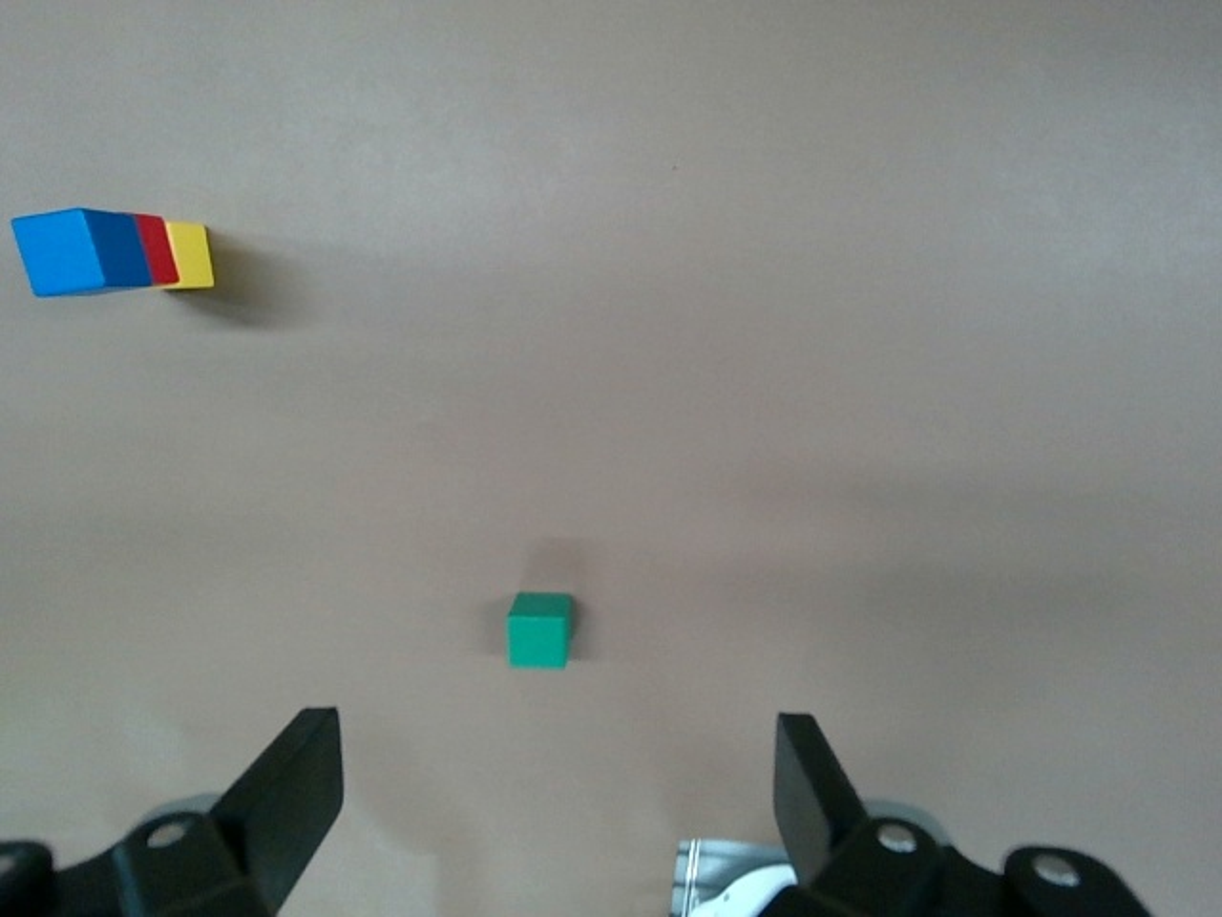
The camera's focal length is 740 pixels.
**Question:** How much is the width of the green cube at (539, 633)?
**Answer:** About 0.056 metres

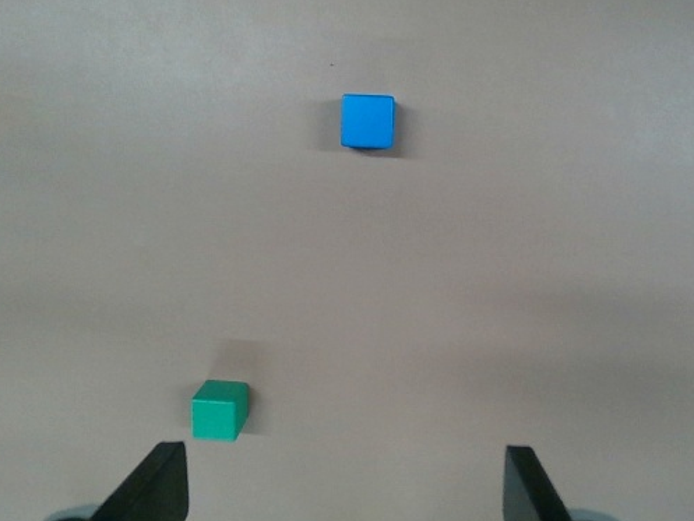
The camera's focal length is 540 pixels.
**Question:** How much is the width of the blue cube at (367, 120)?
**Answer:** About 0.054 metres

